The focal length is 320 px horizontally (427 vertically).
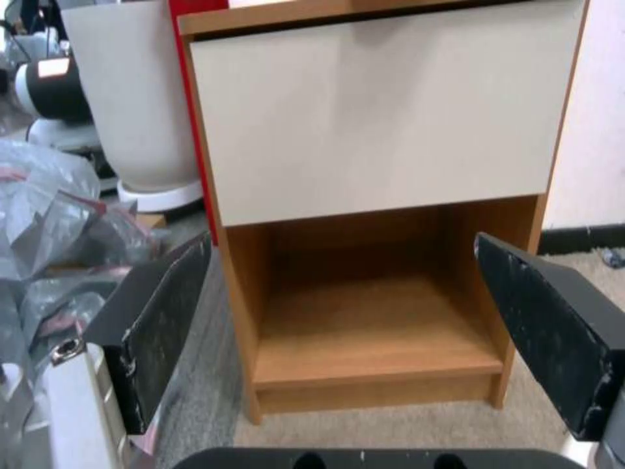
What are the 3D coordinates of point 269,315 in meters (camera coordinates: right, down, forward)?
(-0.079, 0.115, 0.590)

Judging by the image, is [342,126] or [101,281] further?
[101,281]

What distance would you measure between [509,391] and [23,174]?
892mm

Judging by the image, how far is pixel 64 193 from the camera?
0.613 m

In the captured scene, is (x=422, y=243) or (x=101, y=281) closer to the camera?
(x=101, y=281)

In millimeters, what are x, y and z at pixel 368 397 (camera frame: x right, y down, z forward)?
(90, 198, 510)

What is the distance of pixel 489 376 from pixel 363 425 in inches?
7.95

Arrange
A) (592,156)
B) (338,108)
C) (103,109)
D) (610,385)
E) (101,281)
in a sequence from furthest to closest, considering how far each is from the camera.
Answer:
1. (103,109)
2. (592,156)
3. (101,281)
4. (338,108)
5. (610,385)

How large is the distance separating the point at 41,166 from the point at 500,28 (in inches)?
29.73

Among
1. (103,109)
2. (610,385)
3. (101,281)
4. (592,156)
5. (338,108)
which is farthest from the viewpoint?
(103,109)

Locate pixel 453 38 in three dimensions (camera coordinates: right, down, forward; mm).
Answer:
(127, -130, 288)

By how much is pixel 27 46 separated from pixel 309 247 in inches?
62.29

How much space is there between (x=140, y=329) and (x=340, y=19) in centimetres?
27.6

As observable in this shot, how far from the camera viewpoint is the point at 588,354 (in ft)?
0.236

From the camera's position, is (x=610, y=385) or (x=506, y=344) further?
(x=506, y=344)

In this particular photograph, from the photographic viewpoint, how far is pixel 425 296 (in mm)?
591

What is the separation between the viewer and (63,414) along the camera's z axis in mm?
62

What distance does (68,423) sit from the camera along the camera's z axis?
6.1cm

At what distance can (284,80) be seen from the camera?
303 mm

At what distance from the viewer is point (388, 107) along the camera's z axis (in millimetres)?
312

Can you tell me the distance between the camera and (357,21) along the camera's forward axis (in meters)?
0.286

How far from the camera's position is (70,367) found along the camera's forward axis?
0.068 meters

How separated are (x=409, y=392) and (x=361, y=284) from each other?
179mm
